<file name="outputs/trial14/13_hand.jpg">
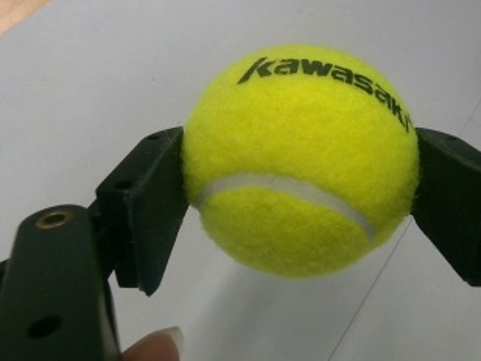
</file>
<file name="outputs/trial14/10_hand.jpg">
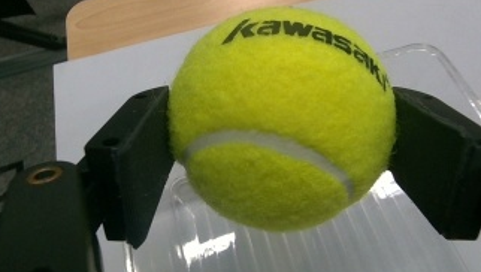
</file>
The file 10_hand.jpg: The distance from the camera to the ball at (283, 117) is 81 mm.
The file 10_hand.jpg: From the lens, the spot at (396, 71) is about 237 mm away.
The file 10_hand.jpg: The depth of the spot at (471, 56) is 238 mm.
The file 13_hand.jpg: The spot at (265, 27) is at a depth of 250 mm.
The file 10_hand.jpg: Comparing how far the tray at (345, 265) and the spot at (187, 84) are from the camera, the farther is the tray at (345, 265).
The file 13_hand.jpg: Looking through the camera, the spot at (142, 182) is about 81 mm away.
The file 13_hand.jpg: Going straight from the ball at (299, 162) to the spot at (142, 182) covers 37 mm.
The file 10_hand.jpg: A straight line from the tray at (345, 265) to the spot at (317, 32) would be 141 mm long.
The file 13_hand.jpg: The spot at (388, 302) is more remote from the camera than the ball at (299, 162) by 91 mm.
